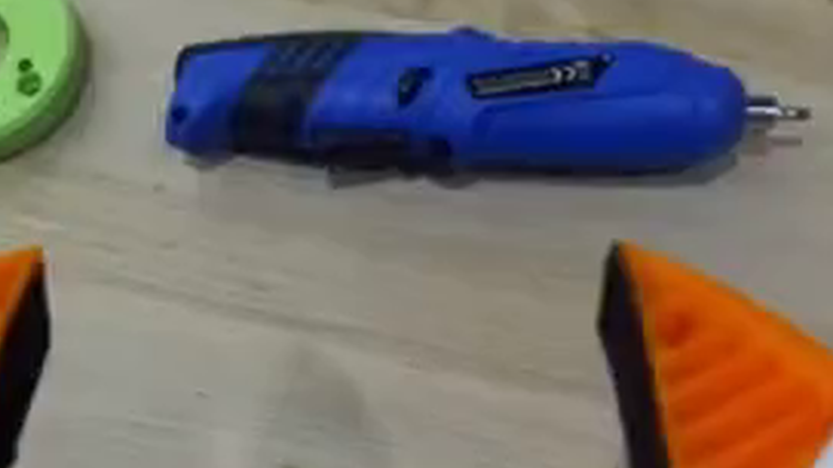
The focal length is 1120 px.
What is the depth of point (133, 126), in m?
0.440
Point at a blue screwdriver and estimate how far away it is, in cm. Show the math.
Position in the image: (430, 102)
Opposite edges: (173, 93), (792, 106)
Size in the image = sqrt((792 - 173)^2 + (106 - 93)^2) = 619 px
Physical size ≈ 22.6 cm
Depth = focal length * physical size / size in the image = 1120 * 22.6 / 619 = 40.9 cm
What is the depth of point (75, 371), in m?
0.403
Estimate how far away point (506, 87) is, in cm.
38.6
